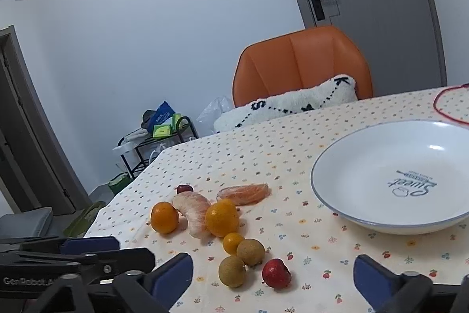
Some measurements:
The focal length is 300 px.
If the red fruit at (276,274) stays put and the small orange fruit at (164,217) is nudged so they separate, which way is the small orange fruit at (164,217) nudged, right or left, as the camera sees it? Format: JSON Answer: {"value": "left"}
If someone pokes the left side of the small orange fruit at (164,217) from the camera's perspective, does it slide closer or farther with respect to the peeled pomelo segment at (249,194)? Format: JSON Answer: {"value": "closer"}
